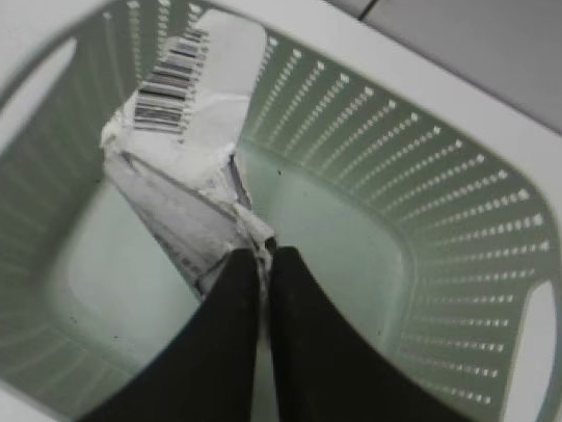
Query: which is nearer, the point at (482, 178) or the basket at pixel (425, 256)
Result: the point at (482, 178)
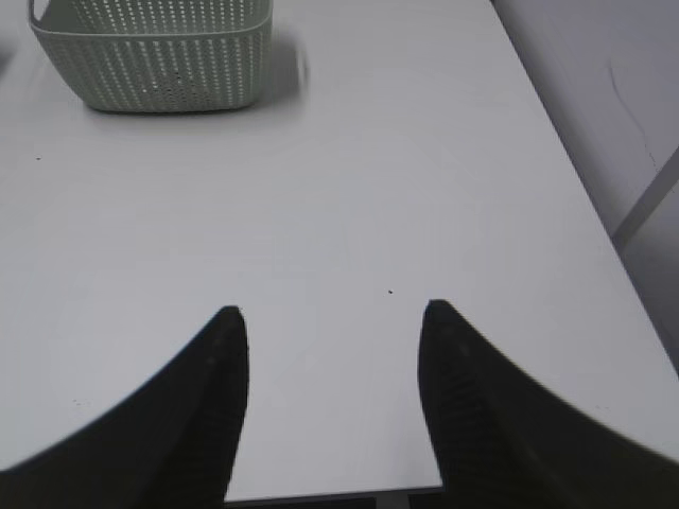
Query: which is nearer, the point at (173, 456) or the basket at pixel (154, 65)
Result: the point at (173, 456)
